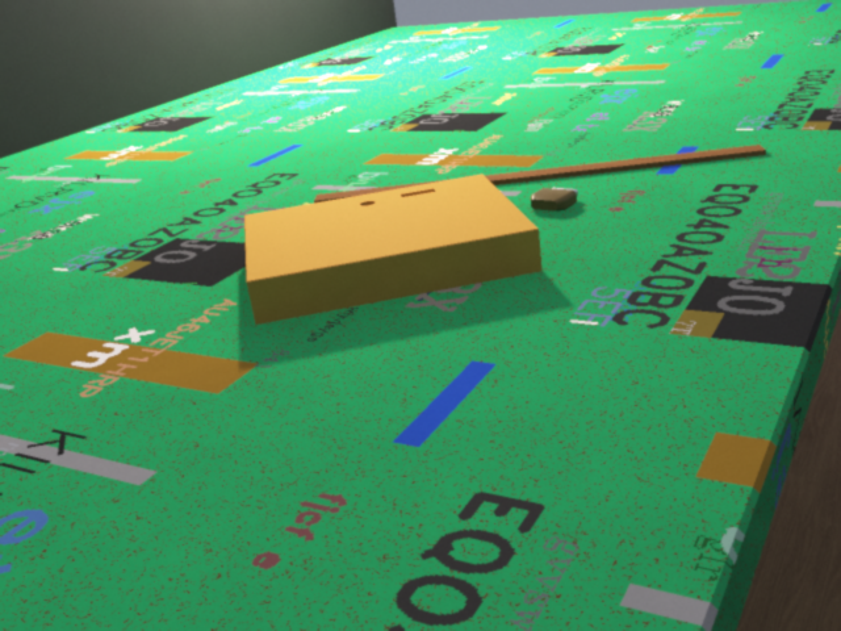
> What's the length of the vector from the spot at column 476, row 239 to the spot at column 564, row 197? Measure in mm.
112
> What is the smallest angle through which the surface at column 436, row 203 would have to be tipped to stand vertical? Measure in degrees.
90
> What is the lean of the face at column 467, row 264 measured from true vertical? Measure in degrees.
0
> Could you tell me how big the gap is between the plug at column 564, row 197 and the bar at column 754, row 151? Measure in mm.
41
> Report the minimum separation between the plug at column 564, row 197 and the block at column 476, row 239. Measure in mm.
23
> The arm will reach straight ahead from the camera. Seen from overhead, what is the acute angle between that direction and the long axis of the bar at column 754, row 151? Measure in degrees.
85
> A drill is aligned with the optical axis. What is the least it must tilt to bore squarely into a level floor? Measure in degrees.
67
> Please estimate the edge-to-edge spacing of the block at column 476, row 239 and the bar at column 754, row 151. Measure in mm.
50
